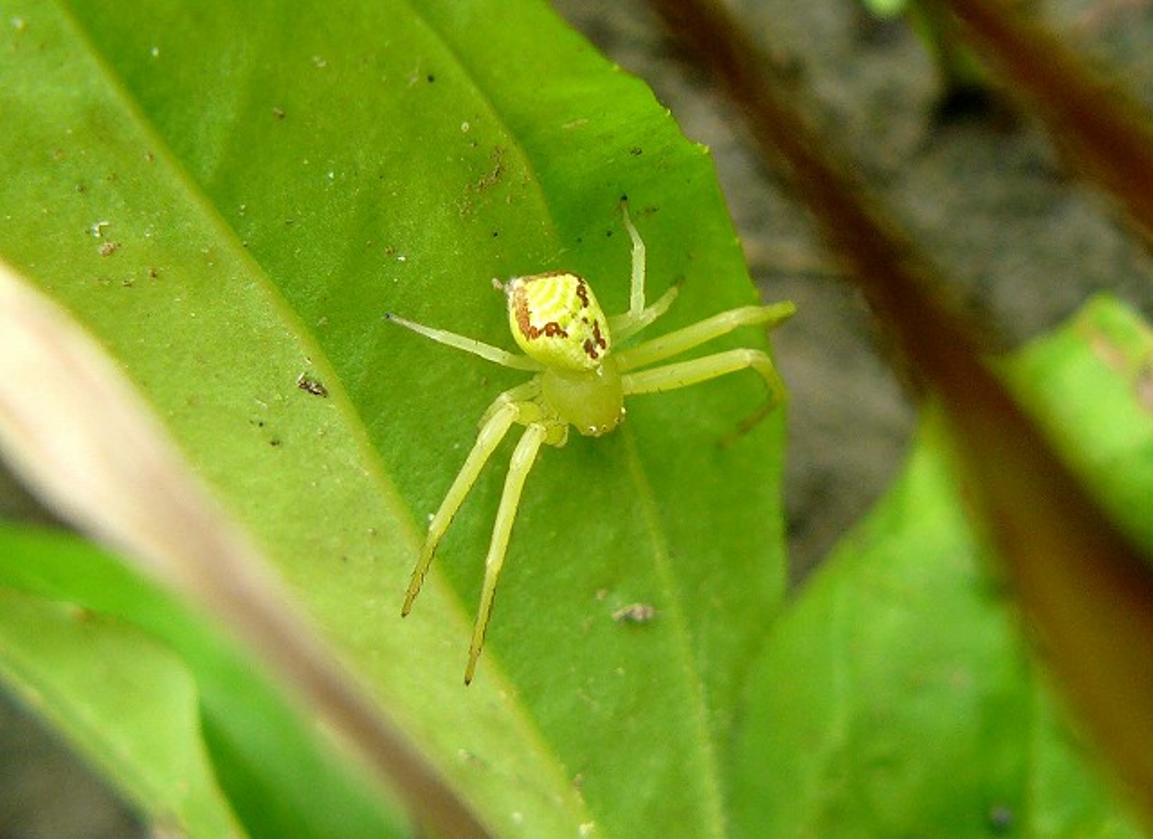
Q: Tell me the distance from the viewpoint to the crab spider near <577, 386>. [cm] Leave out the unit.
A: 6.3
